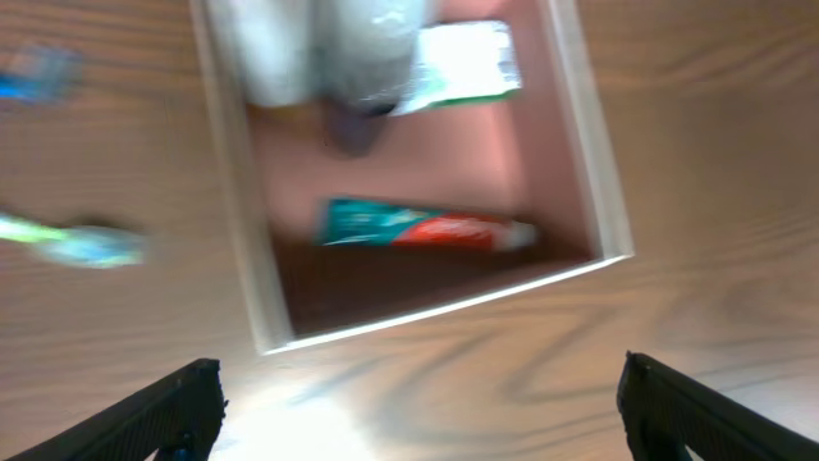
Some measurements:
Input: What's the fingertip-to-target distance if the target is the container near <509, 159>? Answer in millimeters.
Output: 249
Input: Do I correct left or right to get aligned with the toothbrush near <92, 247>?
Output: left
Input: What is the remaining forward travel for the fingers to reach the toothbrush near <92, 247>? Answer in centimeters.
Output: 14.3
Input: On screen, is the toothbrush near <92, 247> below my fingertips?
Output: no
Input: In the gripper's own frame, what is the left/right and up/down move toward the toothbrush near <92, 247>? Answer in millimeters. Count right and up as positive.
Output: (-189, -44)
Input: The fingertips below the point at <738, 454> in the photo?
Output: no
